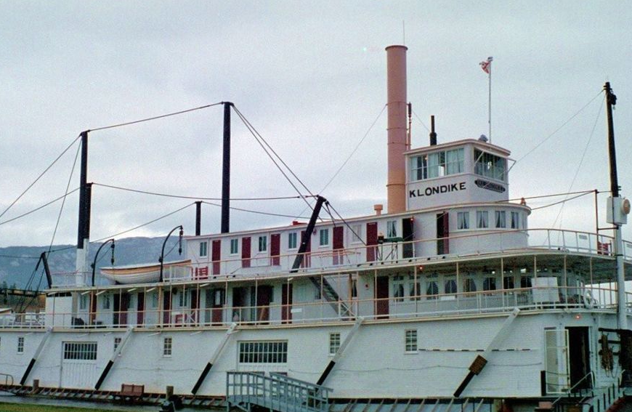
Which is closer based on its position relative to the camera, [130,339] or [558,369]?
[558,369]

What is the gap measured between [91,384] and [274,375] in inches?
537

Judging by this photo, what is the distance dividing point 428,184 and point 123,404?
697 inches

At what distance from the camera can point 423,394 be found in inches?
1324

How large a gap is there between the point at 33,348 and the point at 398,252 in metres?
23.8

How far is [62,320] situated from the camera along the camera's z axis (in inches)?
1951

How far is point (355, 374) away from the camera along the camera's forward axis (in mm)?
35824

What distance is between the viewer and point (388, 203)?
4265 cm

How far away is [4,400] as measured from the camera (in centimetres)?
4139

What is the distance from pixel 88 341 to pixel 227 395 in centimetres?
1410

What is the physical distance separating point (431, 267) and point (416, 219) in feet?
9.41

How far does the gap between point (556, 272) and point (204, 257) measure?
62.3ft

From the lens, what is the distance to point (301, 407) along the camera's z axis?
34.6 meters

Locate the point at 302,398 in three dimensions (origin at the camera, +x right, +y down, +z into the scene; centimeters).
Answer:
(-55, 781, 3531)

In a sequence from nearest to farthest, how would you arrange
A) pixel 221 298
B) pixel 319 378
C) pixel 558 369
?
pixel 558 369 → pixel 319 378 → pixel 221 298

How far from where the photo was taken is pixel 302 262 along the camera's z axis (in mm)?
40998

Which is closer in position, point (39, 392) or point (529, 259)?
point (529, 259)

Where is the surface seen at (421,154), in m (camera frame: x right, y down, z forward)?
(4.84, -2.37, 39.90)

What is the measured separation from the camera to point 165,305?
46.2m

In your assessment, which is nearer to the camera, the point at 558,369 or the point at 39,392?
the point at 558,369

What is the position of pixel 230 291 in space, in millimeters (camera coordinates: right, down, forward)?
(-4269, 4285, 43188)

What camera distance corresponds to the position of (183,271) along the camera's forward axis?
45484 millimetres

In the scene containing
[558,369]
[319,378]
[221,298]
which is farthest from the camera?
[221,298]
